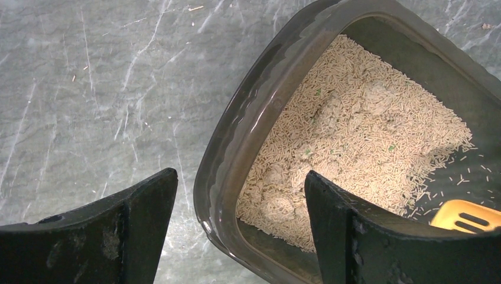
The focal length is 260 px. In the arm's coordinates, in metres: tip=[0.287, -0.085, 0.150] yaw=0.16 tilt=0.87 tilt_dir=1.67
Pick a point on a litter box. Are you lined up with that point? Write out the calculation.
Litter box: pixel (385, 28)
Spot straight below the gripper: (238, 168)
Error right in the image ≈ 0.113 m
Error up in the image ≈ 0.107 m
Image right, in the arm's axes = (cos(yaw), sin(yaw)) = (cos(0.16), sin(0.16)) = (0.987, 0.159)
Image up, in the arm's axes = (-sin(yaw), cos(yaw)) = (-0.159, 0.987)
Move = error right × image right + error up × image up = 0.113 × (0.987, 0.159) + 0.107 × (-0.159, 0.987) = (0.095, 0.124) m
Target = tip + move = (0.287, -0.085) + (0.095, 0.124) = (0.382, 0.039) m
Length of the move = √(0.095² + 0.124²) = 0.156 m
Lined up (within 0.02 m)? 0.156 ≥ 0.02, so no
